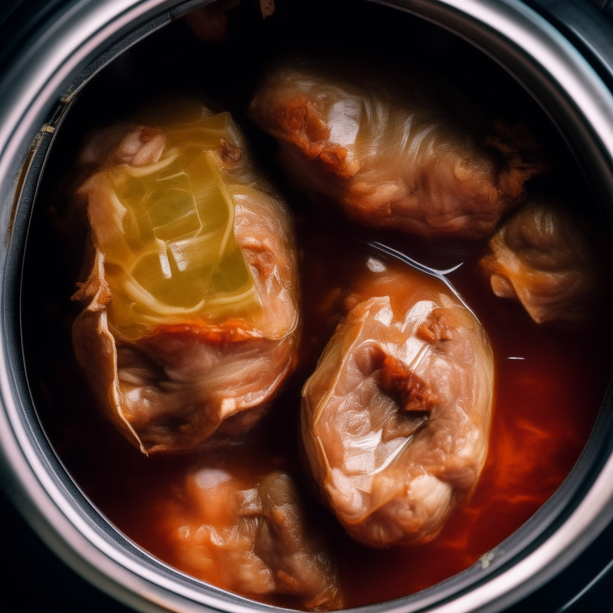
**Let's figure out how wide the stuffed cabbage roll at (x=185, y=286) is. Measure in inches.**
about 3.1 inches

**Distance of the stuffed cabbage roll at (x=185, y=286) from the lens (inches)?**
about 13.6 inches

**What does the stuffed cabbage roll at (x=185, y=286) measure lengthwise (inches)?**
about 4.5 inches

